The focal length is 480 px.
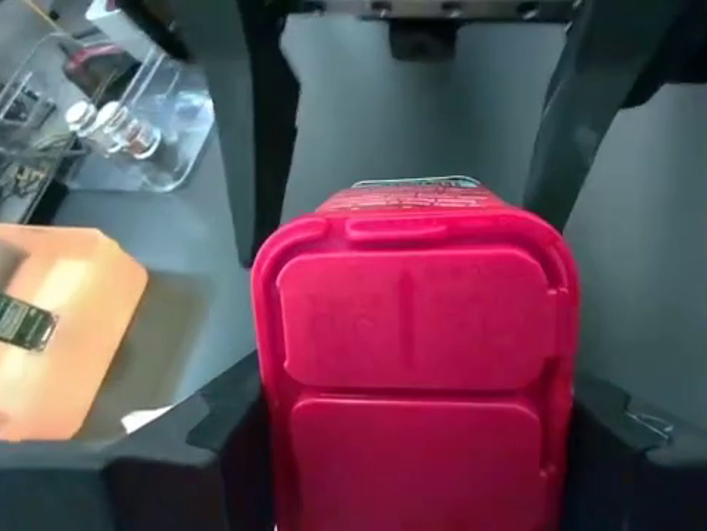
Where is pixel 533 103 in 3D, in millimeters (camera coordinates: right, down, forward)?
(143, -128, 377)

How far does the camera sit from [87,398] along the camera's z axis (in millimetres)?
419

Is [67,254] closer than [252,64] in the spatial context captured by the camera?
No

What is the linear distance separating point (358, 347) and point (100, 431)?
1.394 feet

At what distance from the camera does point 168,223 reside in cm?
50.0

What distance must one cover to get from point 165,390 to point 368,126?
293mm

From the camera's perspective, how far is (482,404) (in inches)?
2.73

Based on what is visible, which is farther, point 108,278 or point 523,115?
point 108,278

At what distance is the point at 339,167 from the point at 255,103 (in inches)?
12.21

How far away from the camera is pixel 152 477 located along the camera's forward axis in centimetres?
4.5

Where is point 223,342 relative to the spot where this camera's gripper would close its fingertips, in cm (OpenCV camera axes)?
(-11.9, 4.4, 28.7)

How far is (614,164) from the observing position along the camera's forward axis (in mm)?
327

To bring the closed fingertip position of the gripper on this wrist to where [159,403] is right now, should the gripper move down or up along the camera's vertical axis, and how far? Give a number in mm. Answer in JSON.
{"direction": "down", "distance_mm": 95}

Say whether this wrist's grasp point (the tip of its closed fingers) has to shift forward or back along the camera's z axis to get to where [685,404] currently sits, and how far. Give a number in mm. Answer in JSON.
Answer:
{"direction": "forward", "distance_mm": 139}

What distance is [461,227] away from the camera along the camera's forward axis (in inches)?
2.56

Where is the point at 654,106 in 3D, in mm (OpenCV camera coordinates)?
(212, -112, 334)

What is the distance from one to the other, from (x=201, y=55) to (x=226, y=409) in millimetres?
99

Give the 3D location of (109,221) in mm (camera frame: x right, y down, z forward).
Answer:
(-280, -50, 547)

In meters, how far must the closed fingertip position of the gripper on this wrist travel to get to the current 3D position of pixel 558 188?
0.054

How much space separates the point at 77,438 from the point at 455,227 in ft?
1.520

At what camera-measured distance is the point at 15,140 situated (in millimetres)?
574

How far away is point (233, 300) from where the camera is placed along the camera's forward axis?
414 mm

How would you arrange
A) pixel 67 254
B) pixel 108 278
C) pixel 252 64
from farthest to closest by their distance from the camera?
pixel 67 254 > pixel 108 278 > pixel 252 64

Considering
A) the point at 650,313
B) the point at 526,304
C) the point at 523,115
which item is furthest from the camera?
the point at 523,115

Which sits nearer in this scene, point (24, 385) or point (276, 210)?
point (276, 210)

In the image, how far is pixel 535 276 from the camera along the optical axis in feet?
0.209
